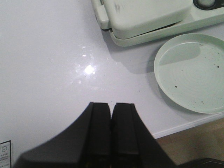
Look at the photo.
> The spot at pixel (81,78) or the spot at pixel (121,120), which one's closer?
The spot at pixel (121,120).
> Tell me the distance from the viewpoint to the plate located at (192,73).
It's roughly 14.5 inches from the lens.
> depth of the spot at pixel (92,29)
Estimated at 18.1 inches.
